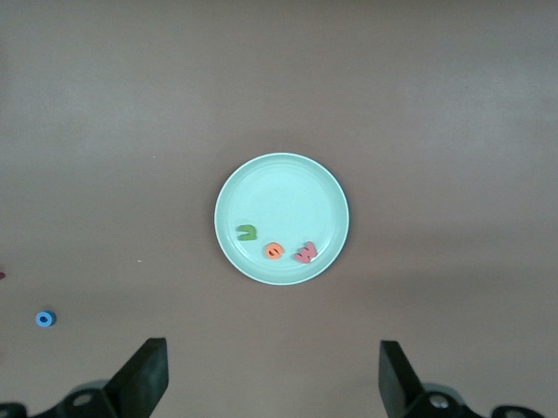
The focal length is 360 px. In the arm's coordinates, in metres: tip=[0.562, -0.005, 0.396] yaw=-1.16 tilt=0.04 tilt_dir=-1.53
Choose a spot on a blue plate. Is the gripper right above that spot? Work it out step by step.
Blue plate: at (280, 196)
Where the gripper would land: (281, 223)
Error right in the picture ≈ -0.001 m
Error up in the picture ≈ 0.041 m
Picture right, in the arm's axes = (cos(yaw), sin(yaw)) = (cos(-1.16), sin(-1.16)) = (0.399, -0.917)
Picture up, in the arm's axes = (-sin(yaw), cos(yaw)) = (0.917, 0.399)
Move = error right × picture right + error up × picture up = -0.001 × (0.399, -0.917) + 0.041 × (0.917, 0.399) = (0.037, 0.017) m
New position = tip + move = (0.562, -0.005) + (0.037, 0.017) = (0.599, 0.012) m
Distance to move = √(0.037² + 0.017²) = 0.041 m
Lined up (within 0.02 m)? 0.041 ≥ 0.02, so no
